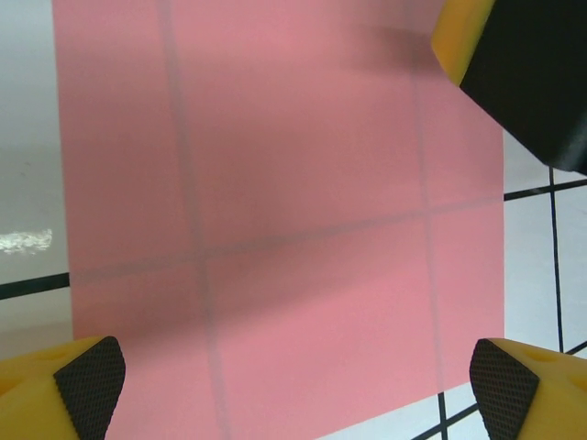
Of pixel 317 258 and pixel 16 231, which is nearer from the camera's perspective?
pixel 16 231

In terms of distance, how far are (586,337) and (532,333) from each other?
5.8 centimetres

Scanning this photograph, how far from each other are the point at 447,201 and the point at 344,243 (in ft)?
0.193

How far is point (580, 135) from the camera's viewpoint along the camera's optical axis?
8.3 cm

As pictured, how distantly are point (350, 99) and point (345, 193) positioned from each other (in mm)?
36

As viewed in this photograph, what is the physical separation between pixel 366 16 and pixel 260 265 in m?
0.105

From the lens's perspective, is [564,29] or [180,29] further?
[180,29]

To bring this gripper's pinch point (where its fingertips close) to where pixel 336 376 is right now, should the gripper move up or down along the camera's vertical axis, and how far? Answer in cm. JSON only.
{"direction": "down", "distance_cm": 2.5}

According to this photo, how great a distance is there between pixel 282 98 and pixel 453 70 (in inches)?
2.15

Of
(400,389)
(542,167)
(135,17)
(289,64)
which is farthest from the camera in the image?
(542,167)

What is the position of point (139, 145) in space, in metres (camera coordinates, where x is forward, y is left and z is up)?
(0.106, 0.045, 0.023)

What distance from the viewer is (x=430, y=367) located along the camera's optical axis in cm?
16.2

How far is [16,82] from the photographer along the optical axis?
92 millimetres

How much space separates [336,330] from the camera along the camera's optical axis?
0.456 ft

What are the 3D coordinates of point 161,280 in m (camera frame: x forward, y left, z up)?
(0.110, 0.039, -0.018)

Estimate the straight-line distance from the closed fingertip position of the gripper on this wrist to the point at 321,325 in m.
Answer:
0.043

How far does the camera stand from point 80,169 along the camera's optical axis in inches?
3.91

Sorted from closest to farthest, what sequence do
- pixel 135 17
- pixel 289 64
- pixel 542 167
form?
pixel 135 17
pixel 289 64
pixel 542 167

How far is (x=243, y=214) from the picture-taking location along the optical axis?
0.397 ft

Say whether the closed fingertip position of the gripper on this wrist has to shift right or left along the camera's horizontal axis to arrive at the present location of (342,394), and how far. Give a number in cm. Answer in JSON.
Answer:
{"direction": "right", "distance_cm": 1.8}

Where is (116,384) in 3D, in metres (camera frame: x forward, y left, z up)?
(0.092, 0.045, -0.041)

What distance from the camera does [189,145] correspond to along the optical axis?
112 mm

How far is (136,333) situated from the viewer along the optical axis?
107mm

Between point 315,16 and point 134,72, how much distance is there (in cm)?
6.8

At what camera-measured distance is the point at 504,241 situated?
0.184 meters

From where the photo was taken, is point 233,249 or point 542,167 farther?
point 542,167

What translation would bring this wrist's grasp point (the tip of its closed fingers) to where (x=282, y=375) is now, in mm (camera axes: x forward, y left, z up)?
(35, 5, -20)
